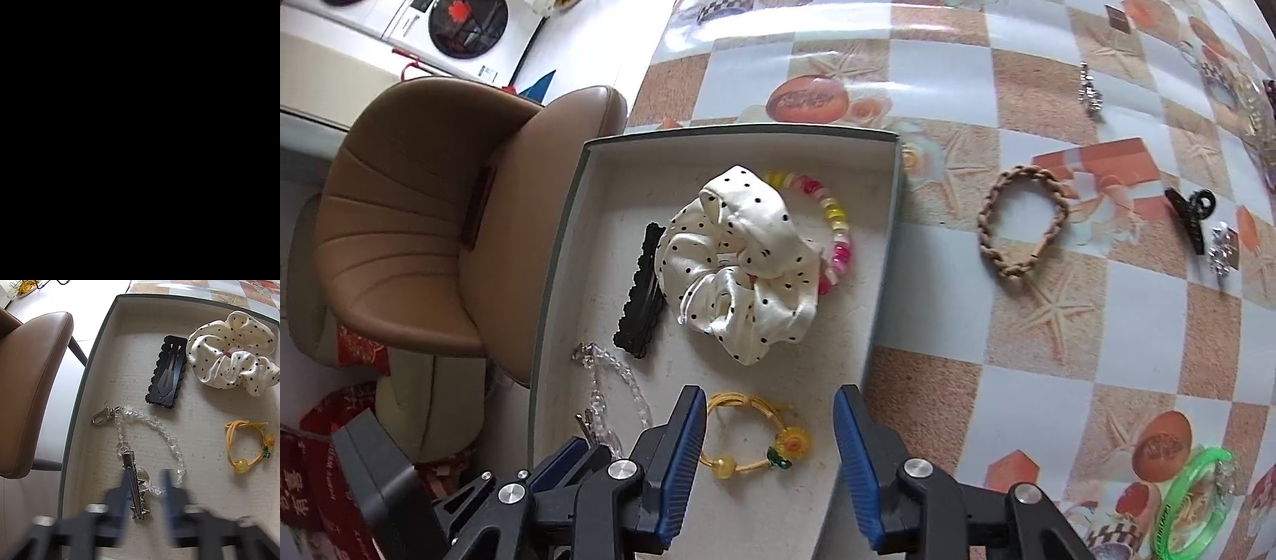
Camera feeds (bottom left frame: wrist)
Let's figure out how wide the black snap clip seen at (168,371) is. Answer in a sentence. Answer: To grasp the black snap clip seen at (168,371), the gripper must open about 2.8 cm.
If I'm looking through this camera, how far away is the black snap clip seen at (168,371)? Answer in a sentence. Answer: The black snap clip seen at (168,371) has a depth from the camera of 16.5 cm.
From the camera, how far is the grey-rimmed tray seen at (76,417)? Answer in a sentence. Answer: The grey-rimmed tray seen at (76,417) appears at a camera distance of 13.8 cm.
